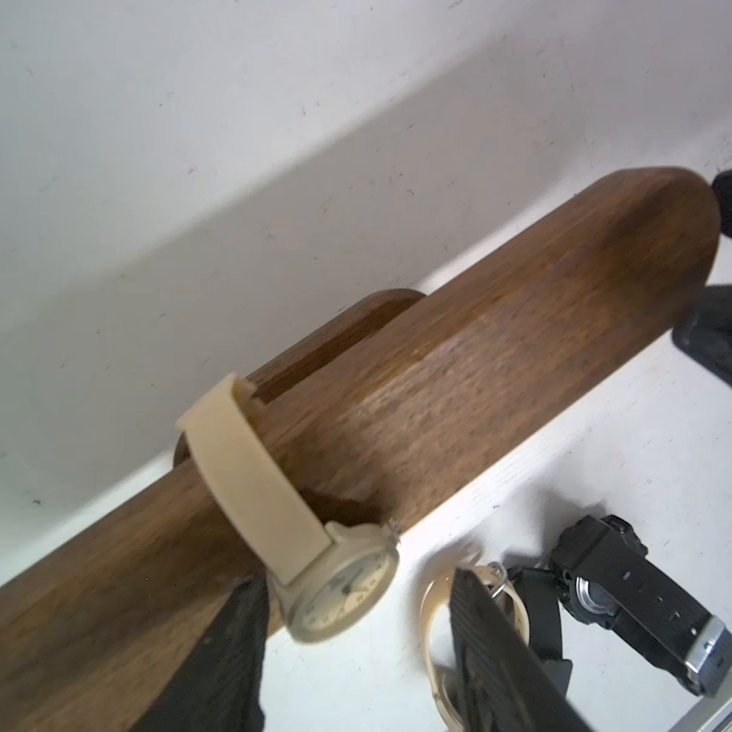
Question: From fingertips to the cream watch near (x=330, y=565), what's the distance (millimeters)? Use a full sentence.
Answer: The Euclidean distance from the gripper fingertips to the cream watch near (x=330, y=565) is 13 mm.

